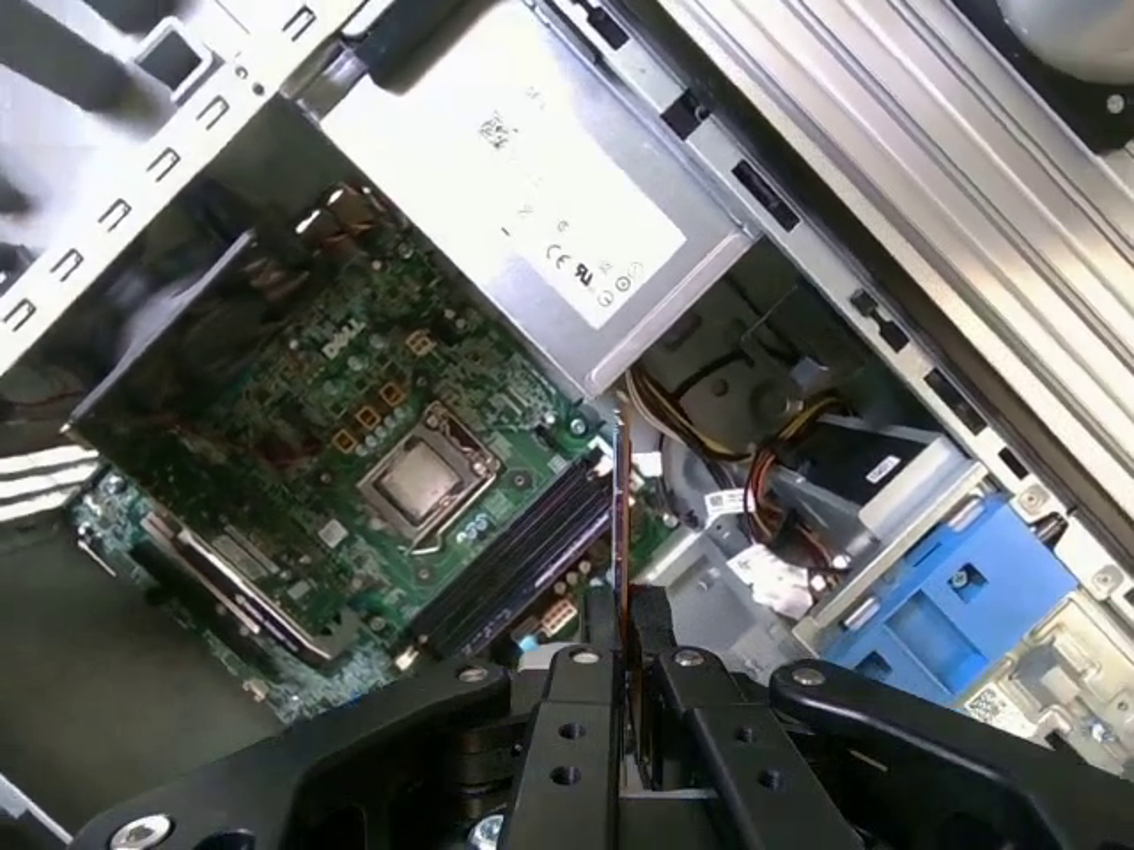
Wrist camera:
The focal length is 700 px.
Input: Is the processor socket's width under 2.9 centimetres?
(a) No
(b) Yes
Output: (a) No
